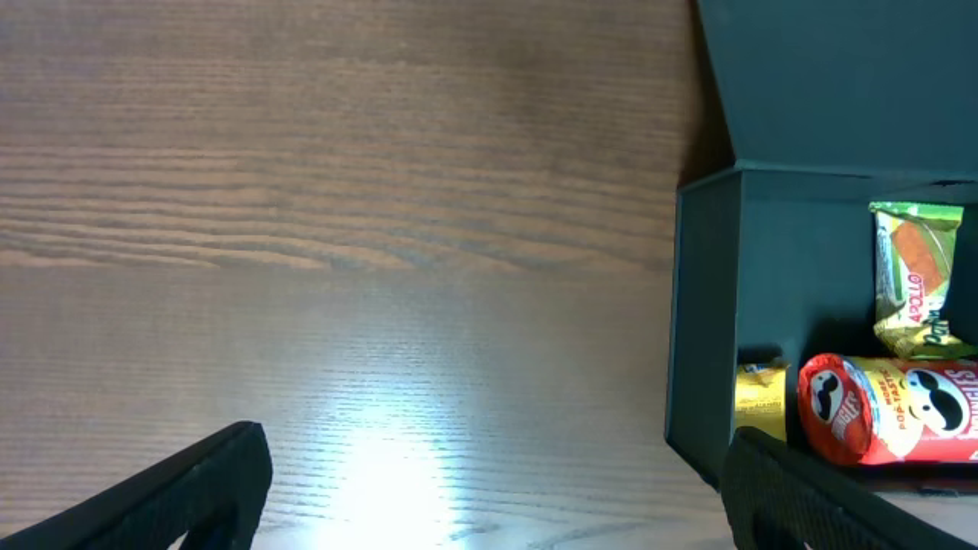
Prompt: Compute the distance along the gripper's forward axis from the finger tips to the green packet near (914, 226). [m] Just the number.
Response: 0.246

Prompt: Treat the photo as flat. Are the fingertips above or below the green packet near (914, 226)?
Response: below

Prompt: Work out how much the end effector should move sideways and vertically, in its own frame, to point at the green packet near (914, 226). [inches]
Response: right: 11.4, then down: 1.8

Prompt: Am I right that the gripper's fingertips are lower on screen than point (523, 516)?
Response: no

